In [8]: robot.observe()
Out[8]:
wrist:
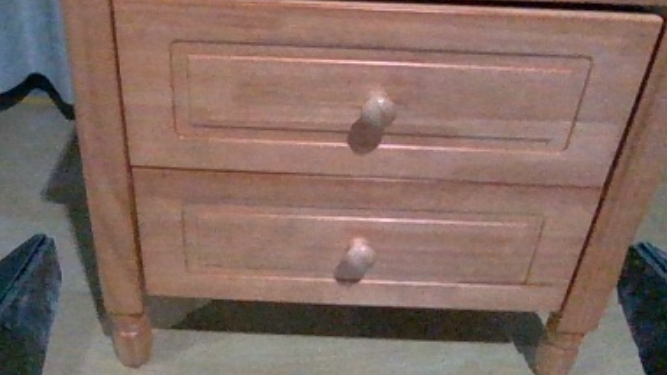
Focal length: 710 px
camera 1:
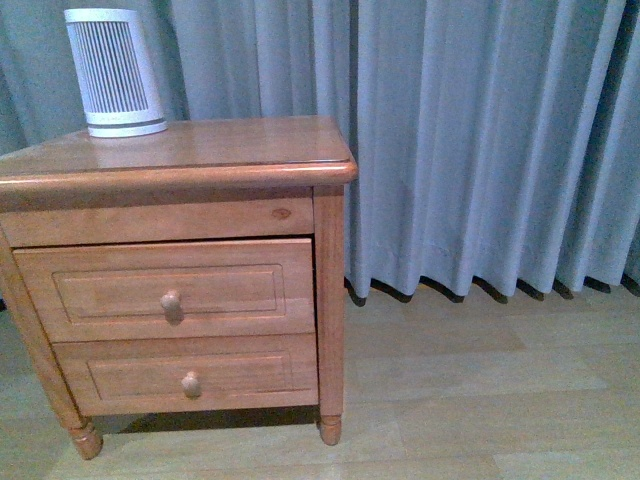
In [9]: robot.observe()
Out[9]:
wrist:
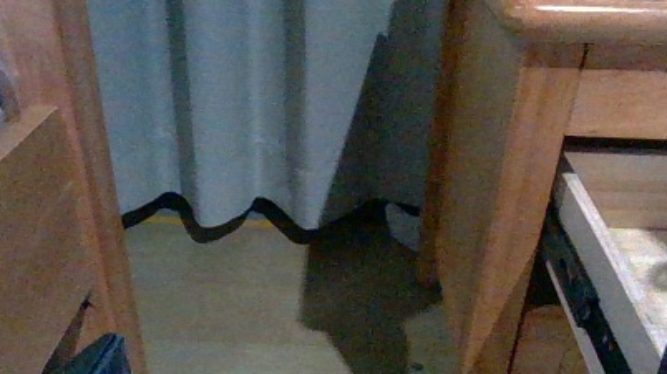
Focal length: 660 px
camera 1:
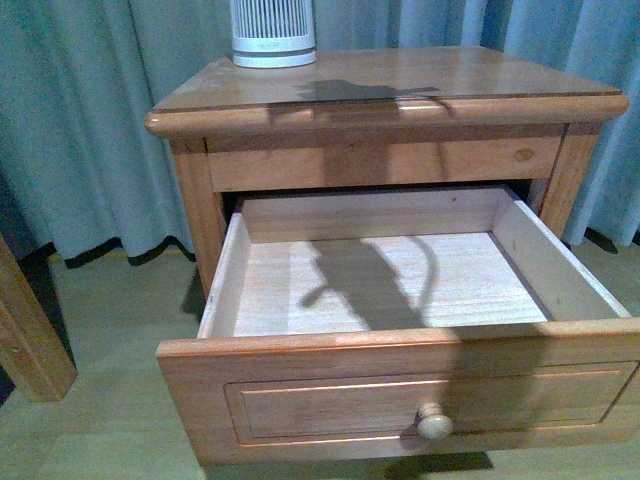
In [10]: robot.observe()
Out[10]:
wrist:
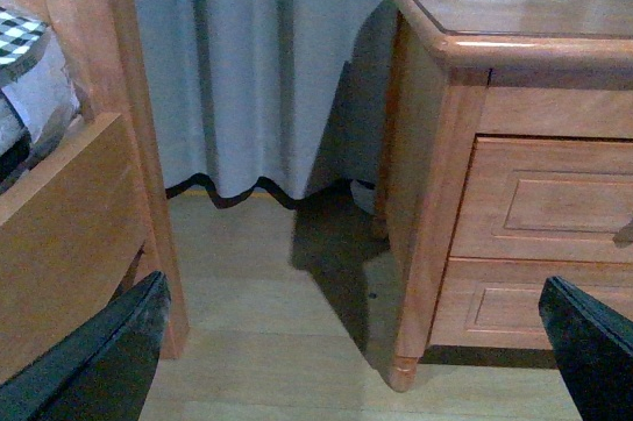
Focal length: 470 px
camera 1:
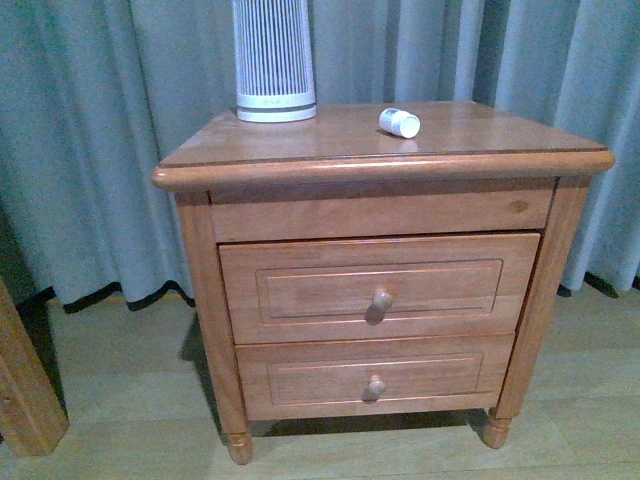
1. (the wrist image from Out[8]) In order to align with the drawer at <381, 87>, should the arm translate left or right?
Right
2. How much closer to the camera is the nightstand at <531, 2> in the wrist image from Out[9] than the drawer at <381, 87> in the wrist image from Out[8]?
9 cm
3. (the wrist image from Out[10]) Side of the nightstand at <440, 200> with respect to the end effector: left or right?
Right
